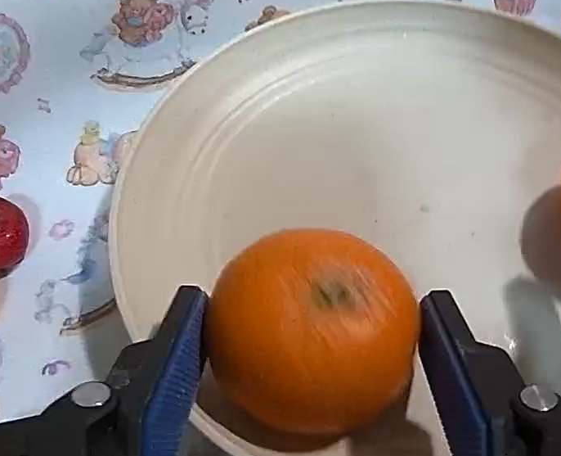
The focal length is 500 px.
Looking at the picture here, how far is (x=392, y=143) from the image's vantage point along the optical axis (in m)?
0.177

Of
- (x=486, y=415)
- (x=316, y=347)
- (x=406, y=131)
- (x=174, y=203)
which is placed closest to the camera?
(x=486, y=415)

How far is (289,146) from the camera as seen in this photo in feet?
0.581

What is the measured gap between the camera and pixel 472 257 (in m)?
0.150

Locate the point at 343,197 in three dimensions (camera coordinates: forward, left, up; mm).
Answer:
(166, -21, 10)

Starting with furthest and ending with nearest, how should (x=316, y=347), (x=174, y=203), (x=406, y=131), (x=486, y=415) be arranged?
(x=406, y=131) → (x=174, y=203) → (x=316, y=347) → (x=486, y=415)

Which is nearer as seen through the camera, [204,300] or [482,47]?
[204,300]

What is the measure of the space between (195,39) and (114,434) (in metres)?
0.156

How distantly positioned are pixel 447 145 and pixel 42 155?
160 millimetres

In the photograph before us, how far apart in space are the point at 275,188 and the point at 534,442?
0.393 ft

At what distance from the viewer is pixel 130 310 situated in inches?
4.94

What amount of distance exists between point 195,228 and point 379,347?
78 mm

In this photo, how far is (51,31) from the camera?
0.155m

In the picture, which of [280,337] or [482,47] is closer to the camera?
[280,337]

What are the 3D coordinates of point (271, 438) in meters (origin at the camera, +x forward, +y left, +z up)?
(0.113, 0.003, -0.050)

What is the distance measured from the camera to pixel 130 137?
0.196 metres

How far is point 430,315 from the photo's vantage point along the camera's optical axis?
0.104m

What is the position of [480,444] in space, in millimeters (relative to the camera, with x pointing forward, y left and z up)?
(70, -31, -35)

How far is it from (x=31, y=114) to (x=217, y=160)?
3.16 inches

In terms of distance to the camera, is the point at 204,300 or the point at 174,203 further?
the point at 174,203

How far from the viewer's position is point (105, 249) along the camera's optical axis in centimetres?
17.4

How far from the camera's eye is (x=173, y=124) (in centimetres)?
16.8

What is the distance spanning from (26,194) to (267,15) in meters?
0.125
